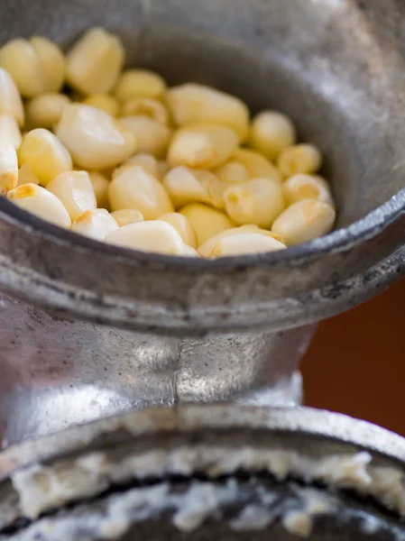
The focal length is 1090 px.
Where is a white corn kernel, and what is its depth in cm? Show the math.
Location: (232, 232)
Edges: (200, 244), (271, 231)
Size in the image = √((271 − 200)² + (244 − 231)²) = 72 px
Real size ≈ 1.3 cm
Distance = focal length × real size / size in the image = 1090 × 1.3 / 72 = 19.7 cm
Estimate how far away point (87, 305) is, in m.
0.17
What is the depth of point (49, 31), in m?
0.23
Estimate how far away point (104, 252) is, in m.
0.16
